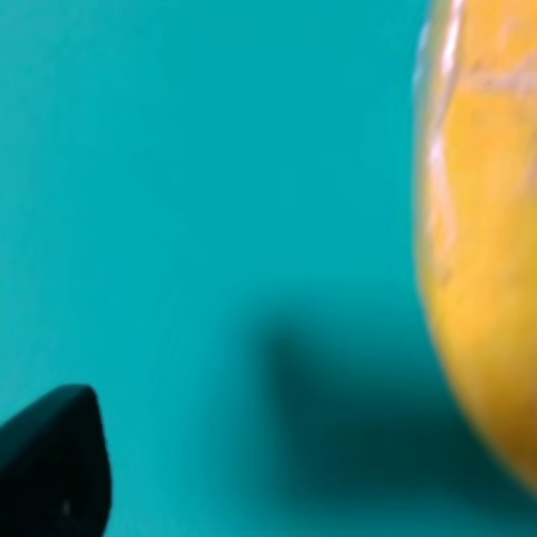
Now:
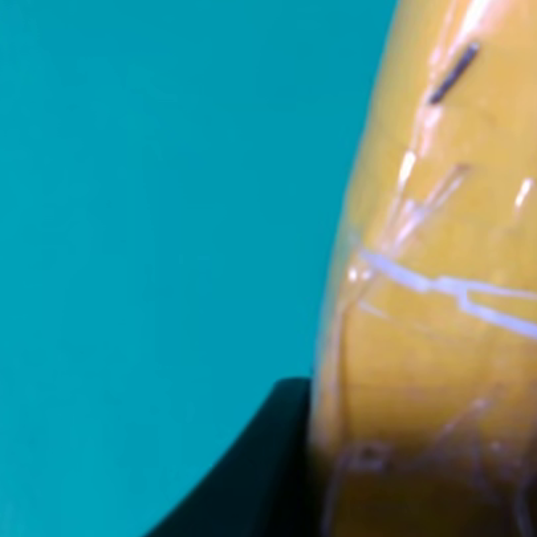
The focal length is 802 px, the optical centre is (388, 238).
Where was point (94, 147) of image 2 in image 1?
[9, 100]
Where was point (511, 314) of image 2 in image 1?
moved
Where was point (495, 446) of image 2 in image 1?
moved
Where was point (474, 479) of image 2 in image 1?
moved
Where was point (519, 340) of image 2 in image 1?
moved
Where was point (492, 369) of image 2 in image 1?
moved
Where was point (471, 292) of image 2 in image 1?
moved
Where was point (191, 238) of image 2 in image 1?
[132, 239]
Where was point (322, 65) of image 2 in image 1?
[341, 19]
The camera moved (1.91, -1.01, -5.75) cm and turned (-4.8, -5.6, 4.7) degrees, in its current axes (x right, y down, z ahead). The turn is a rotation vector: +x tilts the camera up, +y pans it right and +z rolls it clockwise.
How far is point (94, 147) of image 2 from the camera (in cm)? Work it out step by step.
Same point in image 1: (9, 100)
Lens distortion: small
With the camera's turn undone = (9, 100) rotated by (4.8, 5.6, -4.7) degrees = (83, 65)
Parallax in y = 65 - 147 = -82 px
Pixels from centre = 65 - 238 = -173 px
Depth = (focal length * move down - pixels from centre * move ahead) / parallax = (802 * (-1.01) - (-173) * (-5.75)) / (-82) = (-810.02 - 994.75) / (-82) = -1804.77 / (-82) = 22.0 cm
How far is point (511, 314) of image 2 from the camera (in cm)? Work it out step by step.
Same point in image 1: it moved, so can't triangulate
Estimated depth: about 8.2 cm
